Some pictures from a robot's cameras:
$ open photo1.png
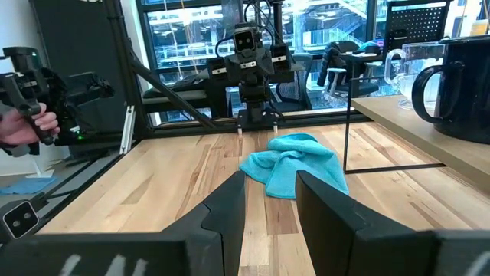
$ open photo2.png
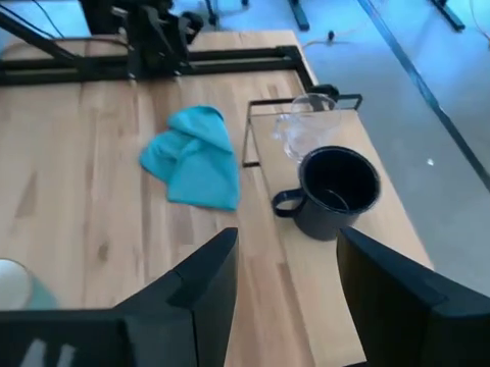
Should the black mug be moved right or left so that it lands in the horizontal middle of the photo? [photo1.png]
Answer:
left
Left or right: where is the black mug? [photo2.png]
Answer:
right
